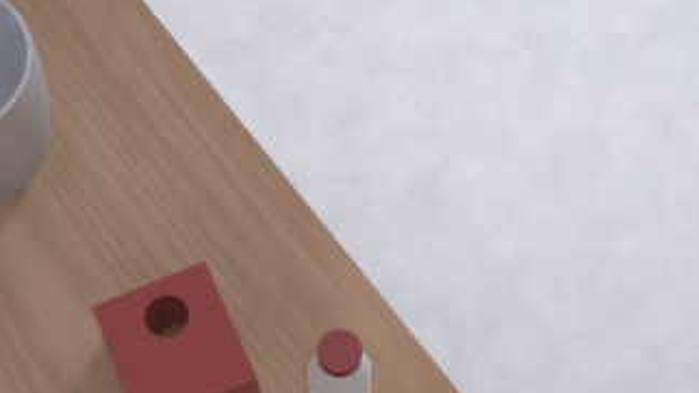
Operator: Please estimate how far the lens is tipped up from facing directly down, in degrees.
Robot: 29 deg.
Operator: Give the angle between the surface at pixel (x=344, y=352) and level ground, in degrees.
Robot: 1 deg.
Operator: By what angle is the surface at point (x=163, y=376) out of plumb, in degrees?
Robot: 90 deg.
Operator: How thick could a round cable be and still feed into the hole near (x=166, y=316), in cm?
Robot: 3.4 centimeters.
